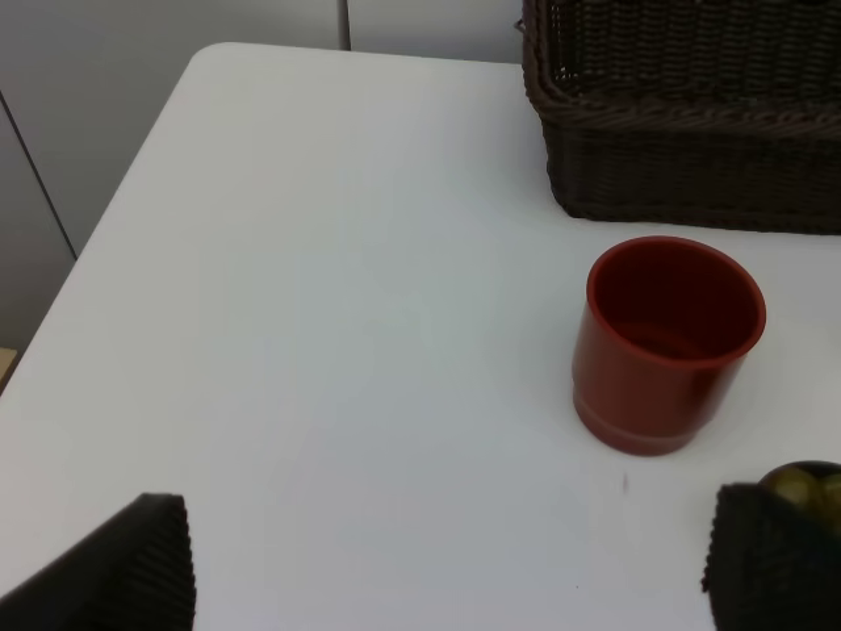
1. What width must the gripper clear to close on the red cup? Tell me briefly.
Close to 2.9 inches.
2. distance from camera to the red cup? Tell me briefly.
Approximately 16.8 inches.
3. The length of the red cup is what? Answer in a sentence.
That's around 4.3 inches.
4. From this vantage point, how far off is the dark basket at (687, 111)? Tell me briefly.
Depth: 17.1 inches.
